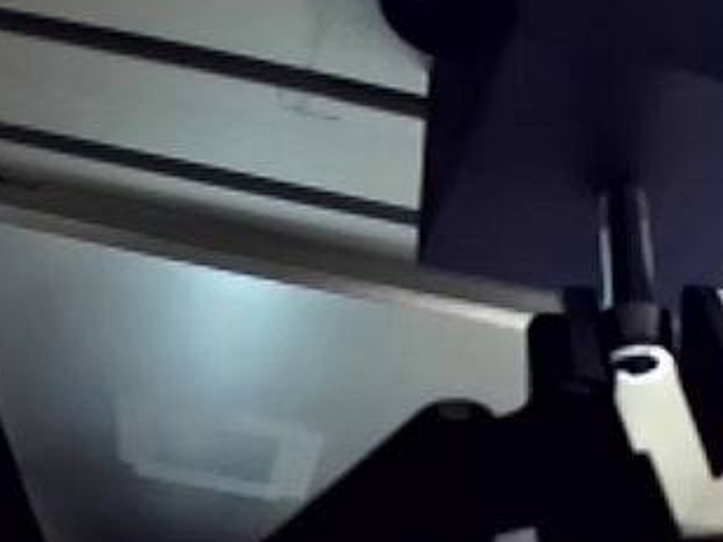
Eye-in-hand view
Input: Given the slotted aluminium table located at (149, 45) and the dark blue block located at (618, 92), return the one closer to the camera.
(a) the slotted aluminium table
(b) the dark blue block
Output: b
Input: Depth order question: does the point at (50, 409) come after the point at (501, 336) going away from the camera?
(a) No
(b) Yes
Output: b
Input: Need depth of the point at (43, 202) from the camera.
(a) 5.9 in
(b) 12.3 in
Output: b
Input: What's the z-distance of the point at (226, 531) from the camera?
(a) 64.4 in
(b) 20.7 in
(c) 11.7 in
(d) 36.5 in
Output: b
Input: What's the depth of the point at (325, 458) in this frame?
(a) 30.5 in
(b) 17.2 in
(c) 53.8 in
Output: b
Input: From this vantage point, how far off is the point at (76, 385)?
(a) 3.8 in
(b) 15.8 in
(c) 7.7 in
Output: b
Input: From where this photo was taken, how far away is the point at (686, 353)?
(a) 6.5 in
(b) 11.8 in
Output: a
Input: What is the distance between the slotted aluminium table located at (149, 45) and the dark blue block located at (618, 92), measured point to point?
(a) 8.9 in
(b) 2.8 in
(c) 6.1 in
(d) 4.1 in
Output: c
